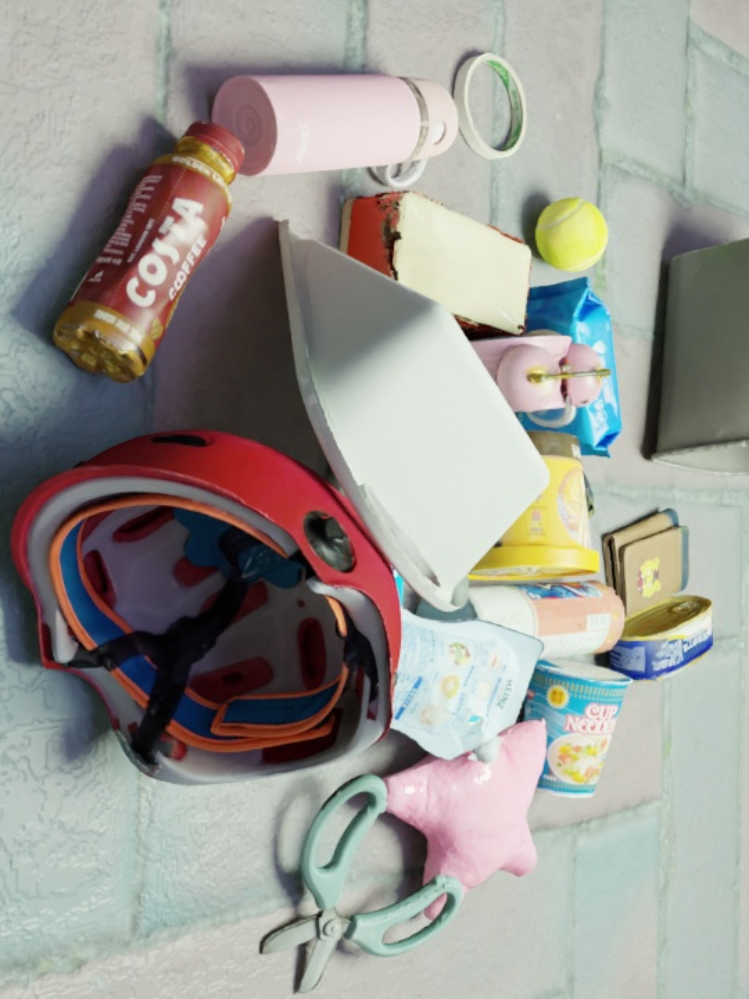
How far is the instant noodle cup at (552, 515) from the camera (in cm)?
106.4
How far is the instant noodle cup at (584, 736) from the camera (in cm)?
114.0
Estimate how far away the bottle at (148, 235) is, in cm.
79.4
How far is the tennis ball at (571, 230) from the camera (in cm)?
114.3
